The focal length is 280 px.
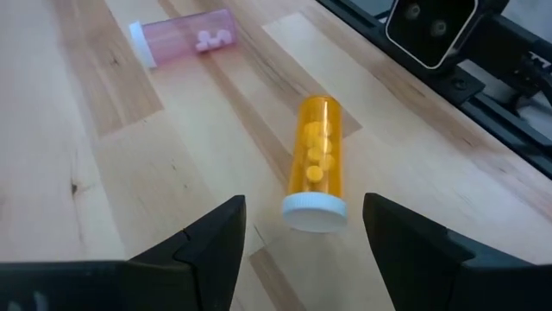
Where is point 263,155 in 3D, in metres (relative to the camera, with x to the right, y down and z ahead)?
(-0.008, -0.001, 0.146)

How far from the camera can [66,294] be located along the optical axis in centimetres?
3.7

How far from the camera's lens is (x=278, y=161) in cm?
14.4

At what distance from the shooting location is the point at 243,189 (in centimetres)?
13.6

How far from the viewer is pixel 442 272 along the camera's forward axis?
0.204 feet

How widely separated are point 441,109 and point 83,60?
9.18 inches

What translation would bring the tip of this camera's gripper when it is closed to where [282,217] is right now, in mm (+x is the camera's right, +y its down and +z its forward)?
(-8, 8, 19)

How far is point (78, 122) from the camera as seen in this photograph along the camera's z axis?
0.16 meters

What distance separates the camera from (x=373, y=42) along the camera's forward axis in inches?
7.66

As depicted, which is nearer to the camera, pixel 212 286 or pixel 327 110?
pixel 212 286

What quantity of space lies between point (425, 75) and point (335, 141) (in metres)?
0.09

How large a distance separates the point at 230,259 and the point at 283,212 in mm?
37

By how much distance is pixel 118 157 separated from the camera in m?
0.15

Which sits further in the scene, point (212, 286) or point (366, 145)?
point (366, 145)

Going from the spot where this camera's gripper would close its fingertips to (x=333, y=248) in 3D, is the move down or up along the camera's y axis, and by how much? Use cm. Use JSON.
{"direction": "down", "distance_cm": 2.0}

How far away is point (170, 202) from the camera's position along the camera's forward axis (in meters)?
0.13

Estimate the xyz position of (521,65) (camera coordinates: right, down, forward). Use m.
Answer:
(0.120, -0.046, 0.137)

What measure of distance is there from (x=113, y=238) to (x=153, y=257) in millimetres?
80

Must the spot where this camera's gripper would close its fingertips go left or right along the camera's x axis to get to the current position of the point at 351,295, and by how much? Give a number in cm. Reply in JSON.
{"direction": "right", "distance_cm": 1.9}

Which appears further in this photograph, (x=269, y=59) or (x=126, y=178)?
(x=269, y=59)

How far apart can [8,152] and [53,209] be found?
0.166 ft

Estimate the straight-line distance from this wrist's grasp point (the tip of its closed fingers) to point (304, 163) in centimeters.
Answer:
2.2

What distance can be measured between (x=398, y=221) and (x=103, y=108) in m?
0.17

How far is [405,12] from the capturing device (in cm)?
16.2

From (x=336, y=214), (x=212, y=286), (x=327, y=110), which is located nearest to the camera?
(x=212, y=286)

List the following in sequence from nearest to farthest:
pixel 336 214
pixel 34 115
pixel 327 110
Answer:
pixel 336 214 → pixel 327 110 → pixel 34 115

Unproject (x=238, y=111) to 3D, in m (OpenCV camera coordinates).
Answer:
(-0.023, -0.027, 0.162)
